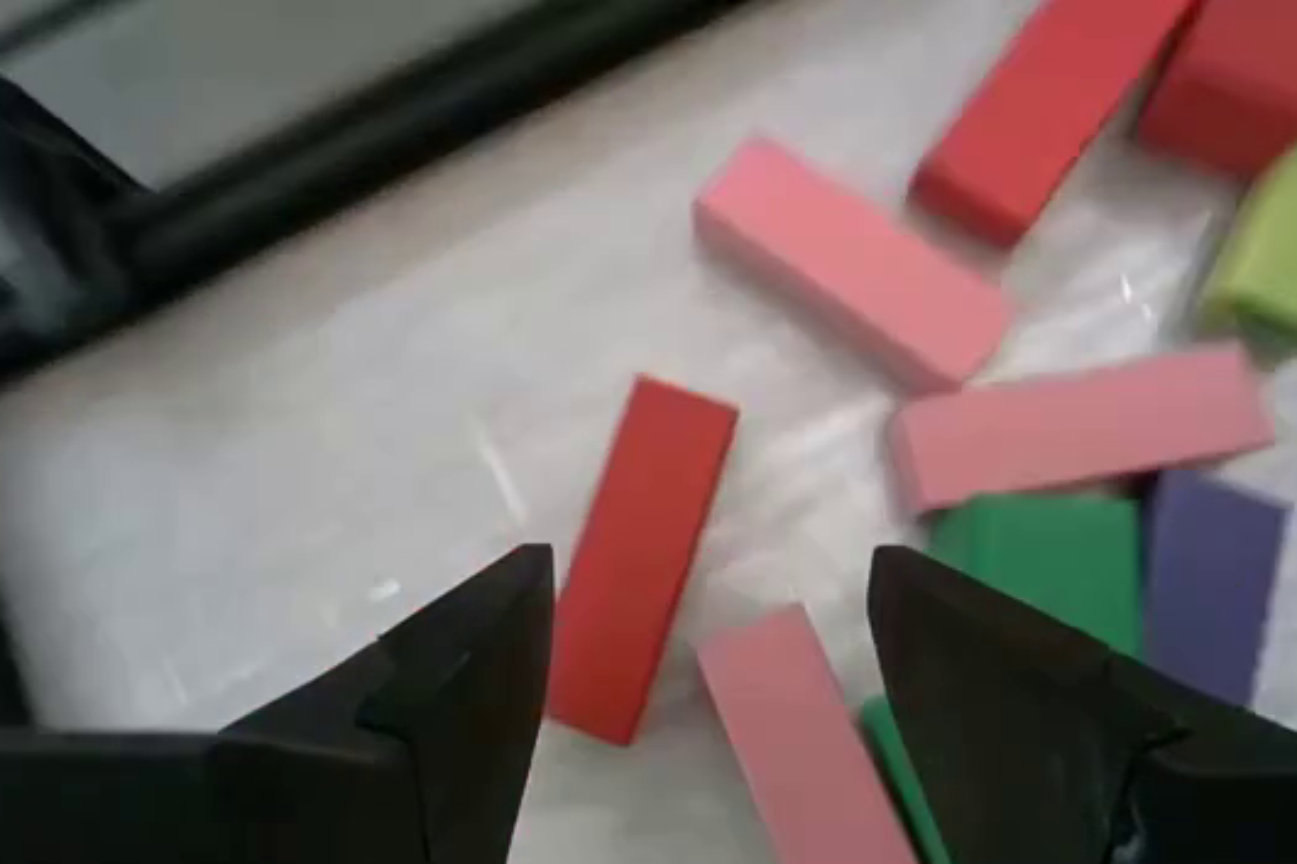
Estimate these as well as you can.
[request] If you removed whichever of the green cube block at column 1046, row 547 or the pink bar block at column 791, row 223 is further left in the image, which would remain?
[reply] The green cube block.
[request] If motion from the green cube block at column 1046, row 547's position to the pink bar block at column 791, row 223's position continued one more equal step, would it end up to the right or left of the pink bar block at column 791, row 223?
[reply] Left.
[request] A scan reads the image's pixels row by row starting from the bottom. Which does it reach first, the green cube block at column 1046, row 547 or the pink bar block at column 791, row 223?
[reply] The green cube block.
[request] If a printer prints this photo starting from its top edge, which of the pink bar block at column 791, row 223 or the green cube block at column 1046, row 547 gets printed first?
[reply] The pink bar block.
